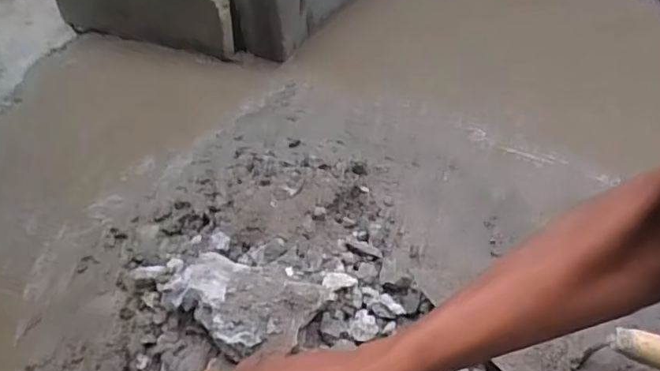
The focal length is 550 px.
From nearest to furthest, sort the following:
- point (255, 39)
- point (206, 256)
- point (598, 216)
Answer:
point (598, 216), point (206, 256), point (255, 39)

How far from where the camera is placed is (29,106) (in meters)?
1.056

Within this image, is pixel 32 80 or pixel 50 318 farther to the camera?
pixel 32 80

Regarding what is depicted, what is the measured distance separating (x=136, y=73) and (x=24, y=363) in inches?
22.49

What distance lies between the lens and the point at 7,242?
808 millimetres

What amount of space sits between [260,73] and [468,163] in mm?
451

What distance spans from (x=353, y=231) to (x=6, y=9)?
1061 millimetres

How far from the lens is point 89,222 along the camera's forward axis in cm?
81.6

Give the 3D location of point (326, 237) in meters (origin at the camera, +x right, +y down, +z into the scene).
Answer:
(-0.001, 0.061, 0.685)

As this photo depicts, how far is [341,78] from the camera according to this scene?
3.397 feet

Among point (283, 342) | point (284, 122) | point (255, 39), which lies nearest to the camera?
point (283, 342)

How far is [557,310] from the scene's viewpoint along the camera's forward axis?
1.109ft

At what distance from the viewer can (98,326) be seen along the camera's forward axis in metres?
0.694

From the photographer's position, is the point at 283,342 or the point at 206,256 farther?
the point at 206,256

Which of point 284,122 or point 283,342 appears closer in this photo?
point 283,342

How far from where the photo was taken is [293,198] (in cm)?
70.4

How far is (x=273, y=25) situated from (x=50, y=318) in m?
0.581

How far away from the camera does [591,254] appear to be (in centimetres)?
32.4

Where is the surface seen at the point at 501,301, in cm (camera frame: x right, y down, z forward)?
(11.2, 7.5, 34.7)

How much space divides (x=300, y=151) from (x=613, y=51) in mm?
609

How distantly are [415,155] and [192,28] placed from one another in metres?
0.538

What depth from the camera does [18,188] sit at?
89.7cm

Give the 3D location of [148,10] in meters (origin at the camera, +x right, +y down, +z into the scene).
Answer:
(-0.332, -0.333, 1.103)
